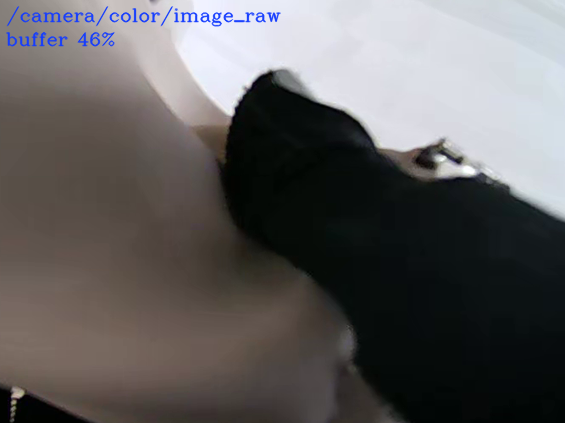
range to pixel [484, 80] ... 57.6 centimetres
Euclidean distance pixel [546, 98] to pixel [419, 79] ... 15.1 centimetres
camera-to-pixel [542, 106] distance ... 58.8 centimetres
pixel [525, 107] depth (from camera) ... 58.2 centimetres
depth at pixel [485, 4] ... 59.2 centimetres
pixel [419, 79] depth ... 55.9 centimetres
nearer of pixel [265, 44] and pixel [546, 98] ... Pixel [265, 44]
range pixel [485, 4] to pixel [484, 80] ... 9.6 centimetres
